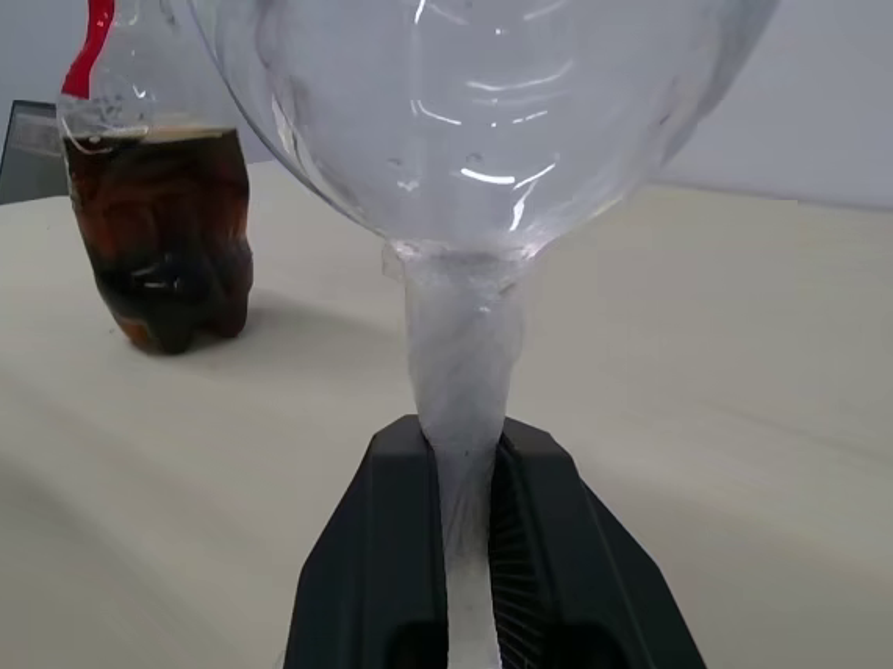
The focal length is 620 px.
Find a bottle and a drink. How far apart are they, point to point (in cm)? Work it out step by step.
Bottle: pixel (144, 108), depth ≈ 24.8 cm
Drink: pixel (158, 202), depth ≈ 26.0 cm
Gap in the image plane ≈ 3.5 cm
Depth gap = 26.0 - 24.8 = 1.2 cm
Straight-line distance = √(gap in the image plane² + depth gap²) = √(3.5² + 1.2²) = 3.7 cm
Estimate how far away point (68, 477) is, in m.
0.218
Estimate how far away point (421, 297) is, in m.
0.080
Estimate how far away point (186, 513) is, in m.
0.199
